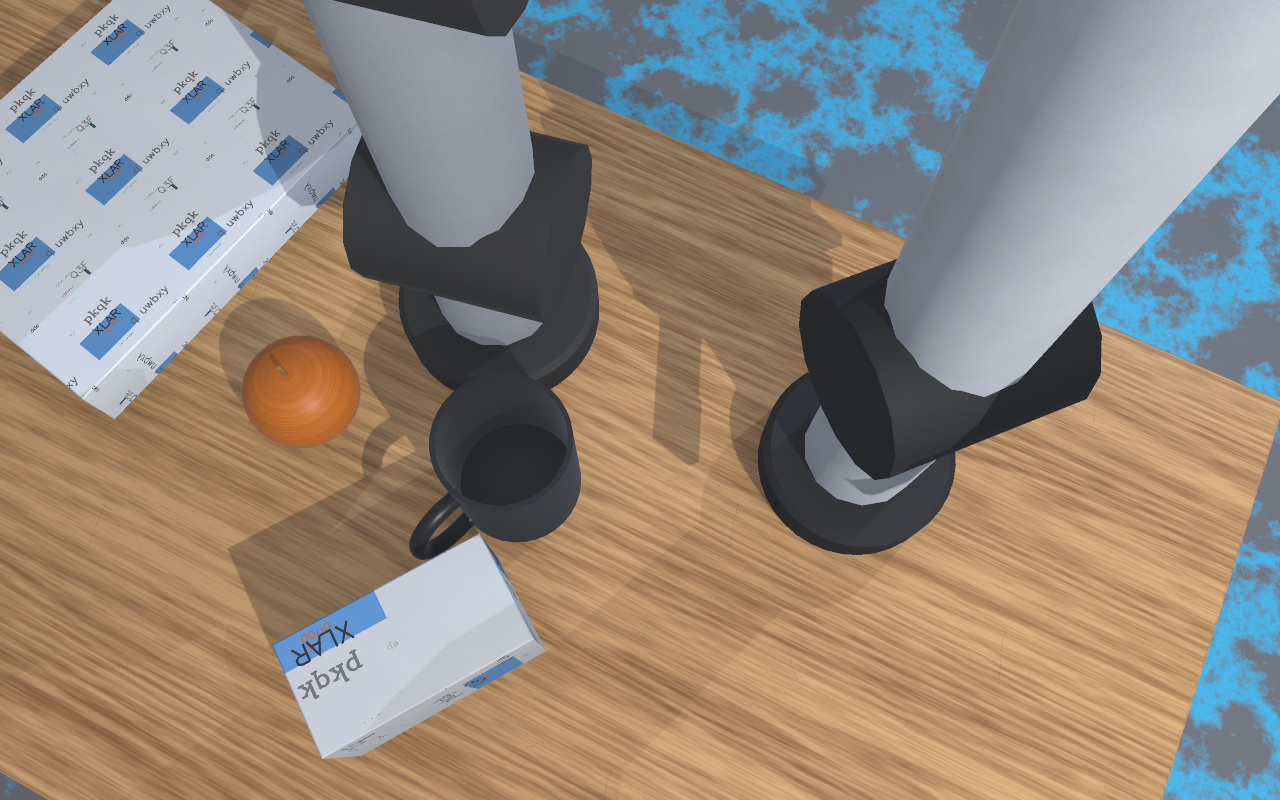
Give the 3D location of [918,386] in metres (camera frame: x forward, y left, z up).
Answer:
(0.392, -0.108, 0.005)

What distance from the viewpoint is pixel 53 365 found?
0.60 m

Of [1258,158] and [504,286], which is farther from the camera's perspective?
[1258,158]

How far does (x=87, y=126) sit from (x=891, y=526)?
564 millimetres

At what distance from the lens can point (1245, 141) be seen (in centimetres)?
144.6

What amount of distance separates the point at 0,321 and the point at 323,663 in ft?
1.00

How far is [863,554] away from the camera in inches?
23.71

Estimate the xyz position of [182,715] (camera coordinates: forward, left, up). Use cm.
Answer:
(57.5, 26.1, -18.0)

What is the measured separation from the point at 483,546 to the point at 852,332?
0.770 feet

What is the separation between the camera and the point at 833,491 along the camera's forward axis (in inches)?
22.68

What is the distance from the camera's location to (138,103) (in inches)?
25.83

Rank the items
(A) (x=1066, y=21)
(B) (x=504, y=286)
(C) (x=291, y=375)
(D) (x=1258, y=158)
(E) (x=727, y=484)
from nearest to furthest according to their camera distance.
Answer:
(A) (x=1066, y=21)
(B) (x=504, y=286)
(C) (x=291, y=375)
(E) (x=727, y=484)
(D) (x=1258, y=158)

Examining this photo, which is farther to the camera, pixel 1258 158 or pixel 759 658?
pixel 1258 158

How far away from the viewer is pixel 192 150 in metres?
0.65

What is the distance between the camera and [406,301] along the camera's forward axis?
2.030ft

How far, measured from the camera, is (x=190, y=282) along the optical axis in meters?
0.62

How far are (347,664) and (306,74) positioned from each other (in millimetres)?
388

